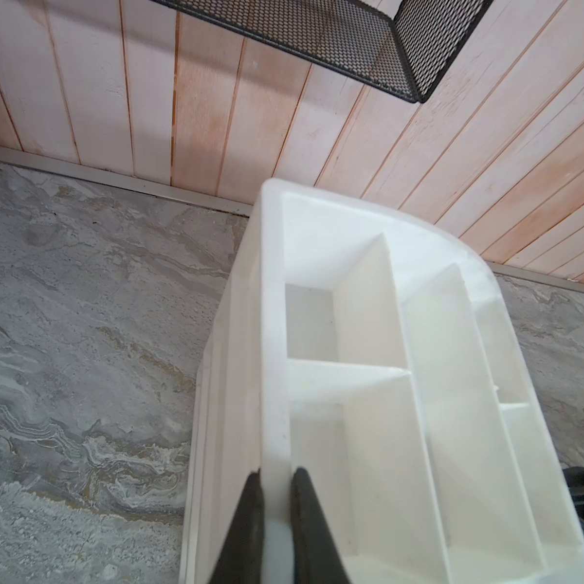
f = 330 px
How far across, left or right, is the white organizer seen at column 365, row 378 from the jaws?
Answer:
0.043 meters right
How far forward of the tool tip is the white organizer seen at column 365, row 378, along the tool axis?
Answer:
0.065 meters
